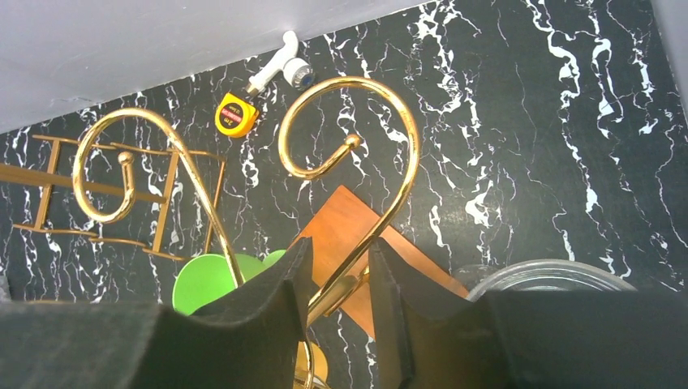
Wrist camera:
> Given the spot at pixel 249,285 and the spot at pixel 404,371, return the one closer to the camera.
the spot at pixel 404,371
> depth from camera for the spot at pixel 232,104
~51.4 cm
> Along the viewing direction, how far away is the spot at pixel 293,194?
~49.9 cm
> Please tell me the depth of the spot at pixel 578,104 as seen from the camera.
~41.8 cm
> What depth does the camera see the spot at pixel 670,108 at?
~39.4 cm
> distance the spot at pixel 578,104 and the spot at pixel 293,194
~37.8 cm
> The spot at pixel 404,371 is how far from the spot at pixel 249,285?
~4.5 cm
> From the camera, how far is the spot at pixel 447,158?
~45.0 cm
